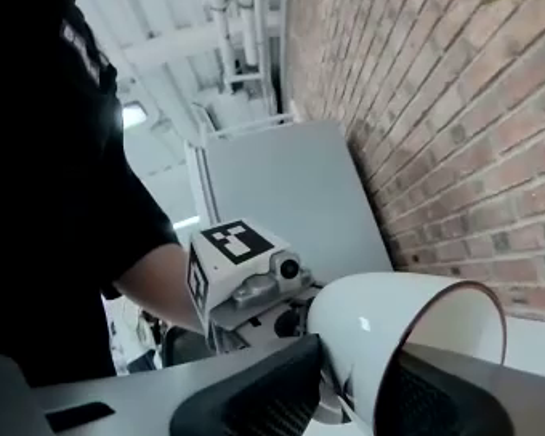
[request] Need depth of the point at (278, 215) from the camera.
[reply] 783 millimetres
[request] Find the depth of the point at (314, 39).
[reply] 996 millimetres
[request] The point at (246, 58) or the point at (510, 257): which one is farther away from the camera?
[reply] The point at (246, 58)
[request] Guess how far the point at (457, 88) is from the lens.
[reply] 333 millimetres
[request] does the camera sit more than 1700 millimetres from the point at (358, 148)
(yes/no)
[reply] No
